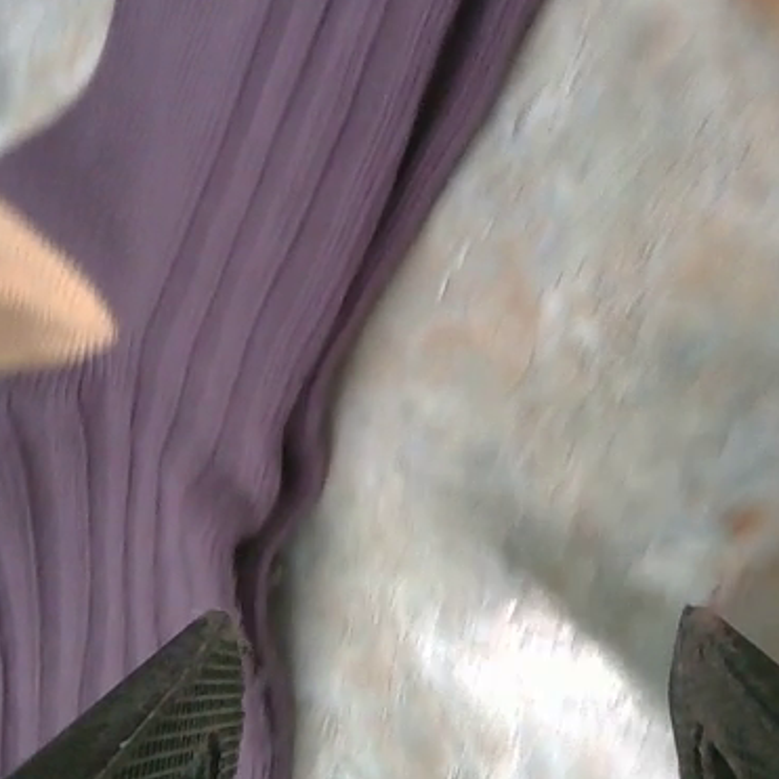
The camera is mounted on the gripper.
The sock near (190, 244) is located 7.8 cm from the end effector's fingertips.
